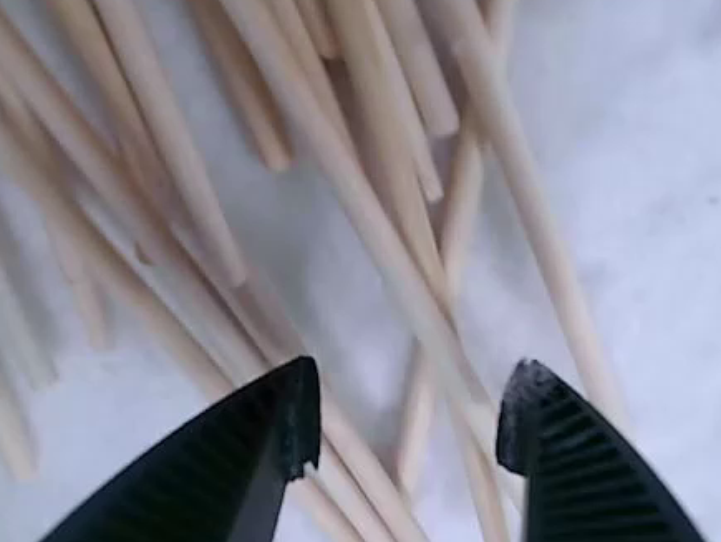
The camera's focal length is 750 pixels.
Tell me the depth offset from the spot at pixel (512, 239) to the spot at pixel (683, 476). -> 0.022m.
At what distance from the camera does the spot at pixel (360, 282) appear? -> 0.136m.
I'm wondering how far the spot at pixel (360, 282) is from the spot at pixel (512, 239). -> 0.028m.
